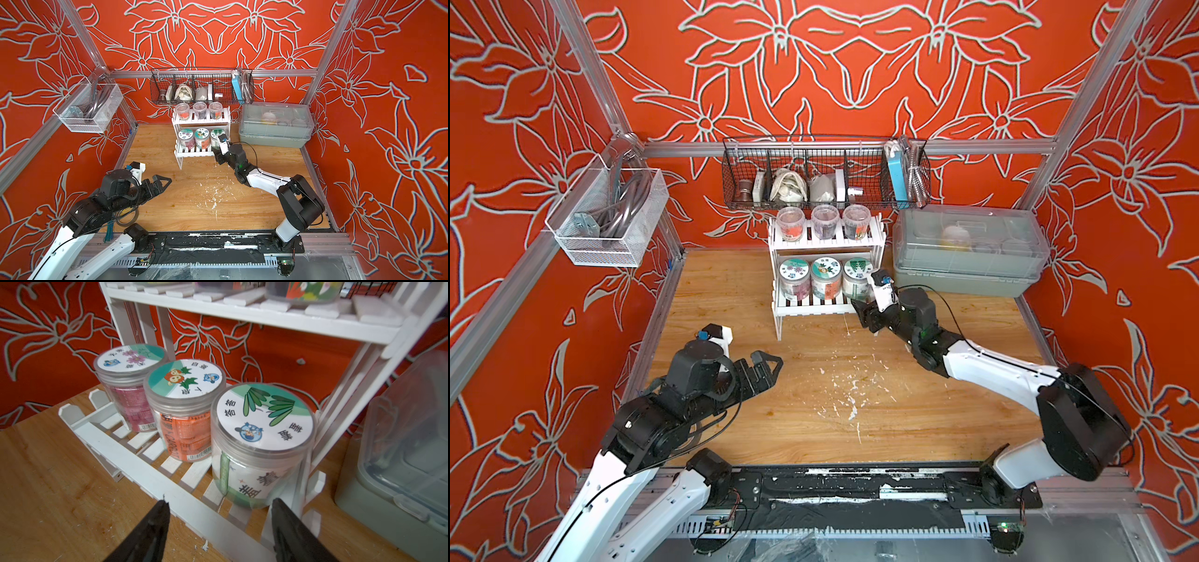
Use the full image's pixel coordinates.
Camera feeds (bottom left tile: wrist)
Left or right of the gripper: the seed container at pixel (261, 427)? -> right
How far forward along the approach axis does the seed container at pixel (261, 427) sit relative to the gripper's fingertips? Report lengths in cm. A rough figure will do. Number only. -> 4
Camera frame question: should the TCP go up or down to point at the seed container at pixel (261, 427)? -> up
